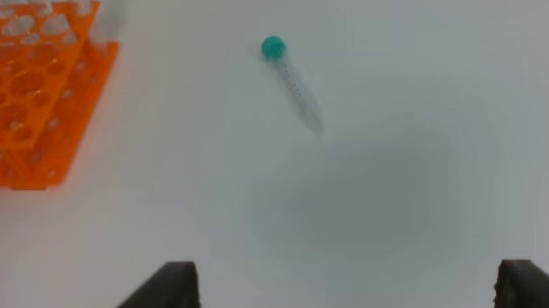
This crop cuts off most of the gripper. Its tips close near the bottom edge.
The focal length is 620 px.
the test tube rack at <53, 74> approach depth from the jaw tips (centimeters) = 39.0
